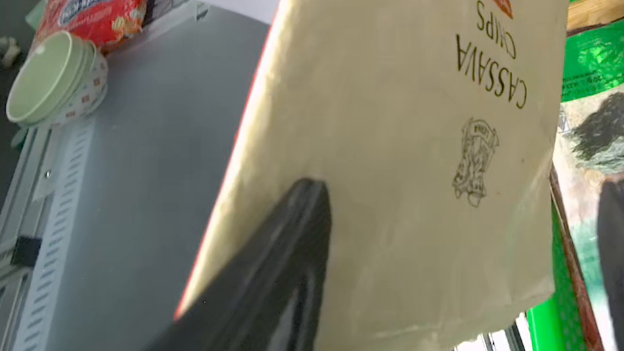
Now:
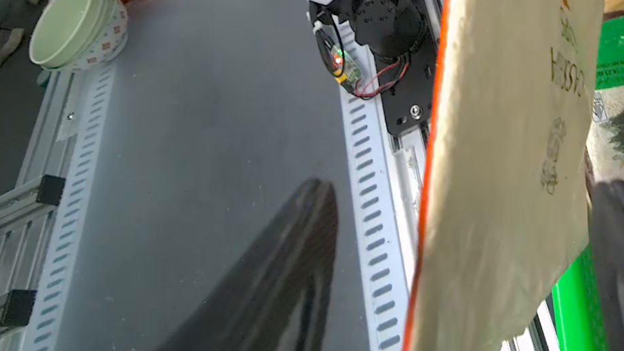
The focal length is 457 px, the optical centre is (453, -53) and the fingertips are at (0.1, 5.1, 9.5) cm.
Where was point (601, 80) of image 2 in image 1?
[563, 93]
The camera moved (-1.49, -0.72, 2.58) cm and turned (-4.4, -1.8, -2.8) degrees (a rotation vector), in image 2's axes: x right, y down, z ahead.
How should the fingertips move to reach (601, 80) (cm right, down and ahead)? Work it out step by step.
Match in image 1: (563, 93)
Lens distortion: small
Corrected for the turn = (563, 93) rotated by (4.4, 1.8, 2.8) degrees = (569, 62)
Shift in x = 569 - 601 = -32 px
Pixels from centre = 569 - 453 = 116 px
Depth = (focal length * move right - pixels from centre * move ahead) / shift = (457 * (-1.49) - 116 * 2.58) / (-32) = (-680.93 - 299.28) / (-32) = -980.21 / (-32) = 30.6 cm
Right of the camera ~ 9.8 cm
Down from the camera ~ 8.3 cm
From the fingertips = (right, down, depth) - fingertips = (9.8, 8.3, 30.6) - (0.1, 5.1, 9.5) = (9.7, 3.2, 21.1) cm
Between the fingers? no
